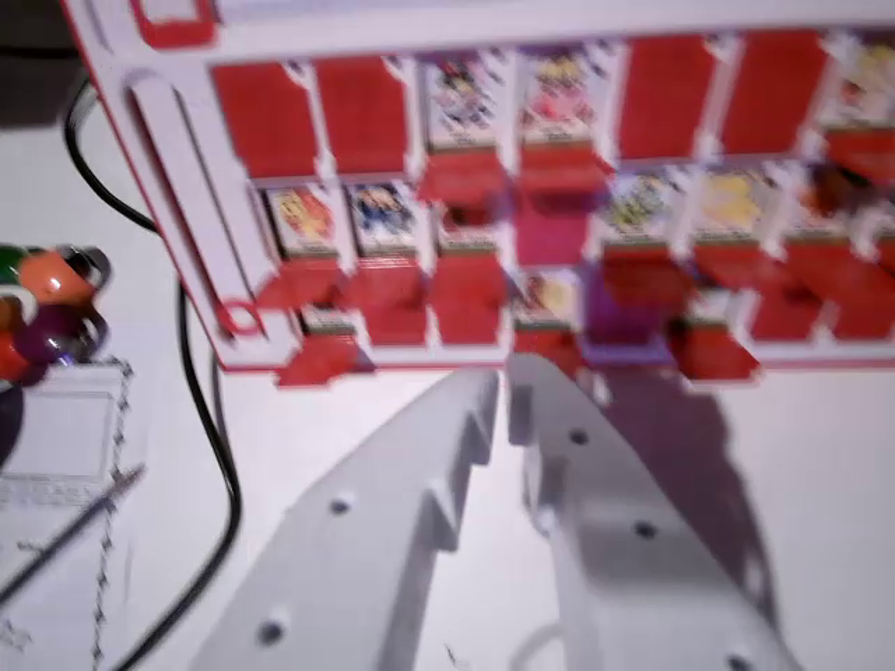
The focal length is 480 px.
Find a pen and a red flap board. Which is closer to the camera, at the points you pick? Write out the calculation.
Pen: pixel (101, 503), depth: about 23.0 cm
Red flap board: pixel (669, 69), depth: about 14.4 cm
Comparison: 14.4 < 23.0
Closer: red flap board
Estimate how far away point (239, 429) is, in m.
0.229
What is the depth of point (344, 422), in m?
0.224
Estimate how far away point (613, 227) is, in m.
0.176
